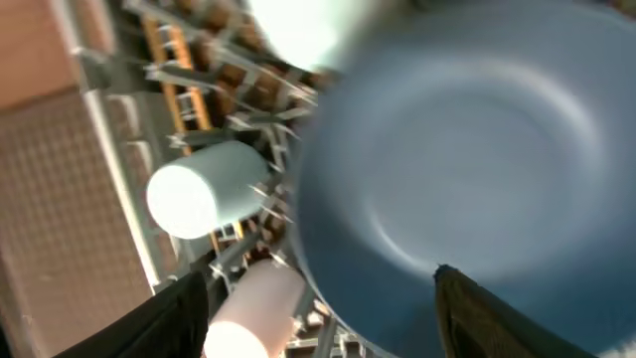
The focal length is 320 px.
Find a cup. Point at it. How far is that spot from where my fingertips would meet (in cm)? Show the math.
Where the fingertips would meet: pixel (314, 296), depth ~ 9.5 cm
Cup: pixel (202, 197), depth ~ 22.8 cm
Ahead = object depth - fingertip depth = 22.8 - 9.5 = 13.3 cm
Right of the fingertips ~ -8.0 cm
Down from the fingertips ~ -2.1 cm
Total distance = sqrt(ahead**2 + right**2 + down**2) = sqrt(13.3**2 + (-8.0)**2 + (-2.1)**2) = 15.7 cm
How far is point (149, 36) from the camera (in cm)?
30.7
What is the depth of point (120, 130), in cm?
25.6
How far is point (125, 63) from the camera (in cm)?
27.8
